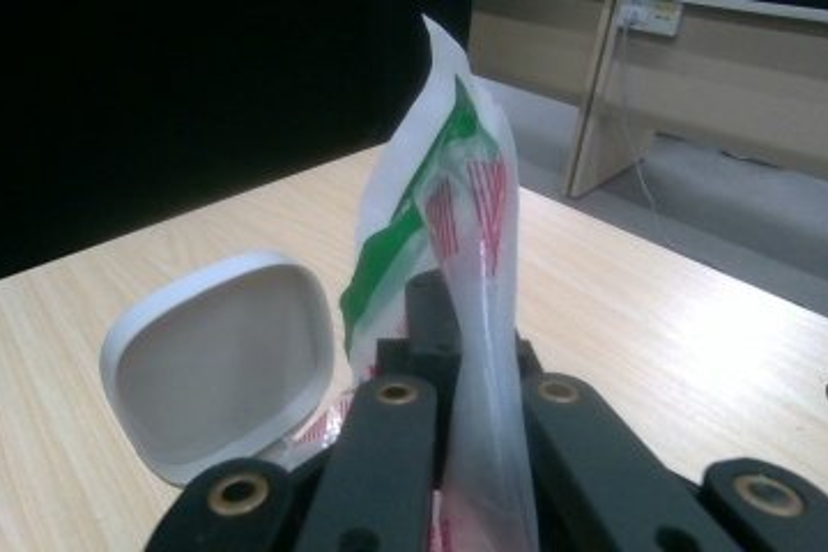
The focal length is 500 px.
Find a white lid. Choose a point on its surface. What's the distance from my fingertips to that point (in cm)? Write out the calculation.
Where the fingertips would meet: pixel (439, 305), depth ≈ 11.2 cm
White lid: pixel (215, 362), depth ≈ 16.0 cm
Forward = object depth - fingertip depth = 16.0 - 11.2 = 4.8 cm
Right of the fingertips ≈ -6.8 cm
Down from the fingertips ≈ 2.1 cm
Straight-line distance = √(forward² + right² + down²) = √(4.8² + (-6.8)² + 2.1²) = 8.6 cm
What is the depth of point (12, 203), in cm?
57.0
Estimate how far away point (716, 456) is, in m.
0.304
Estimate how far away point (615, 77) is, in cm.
160.6
